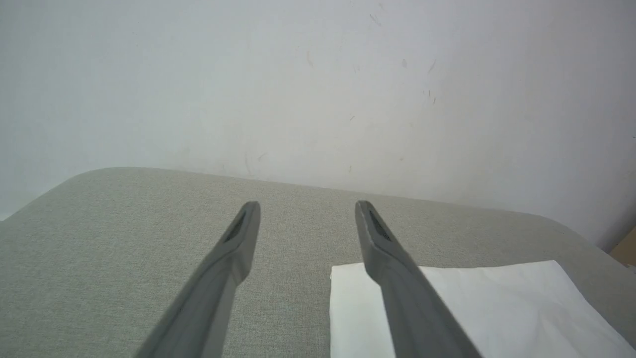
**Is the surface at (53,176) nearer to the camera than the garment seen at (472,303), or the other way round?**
garment seen at (472,303)

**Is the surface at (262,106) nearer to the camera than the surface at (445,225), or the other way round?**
surface at (445,225)

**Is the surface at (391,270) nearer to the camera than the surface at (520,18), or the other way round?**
surface at (391,270)

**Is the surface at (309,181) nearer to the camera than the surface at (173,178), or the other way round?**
surface at (173,178)

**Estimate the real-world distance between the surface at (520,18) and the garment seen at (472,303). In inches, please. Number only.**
22.5

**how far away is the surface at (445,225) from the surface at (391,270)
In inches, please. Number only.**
16.1

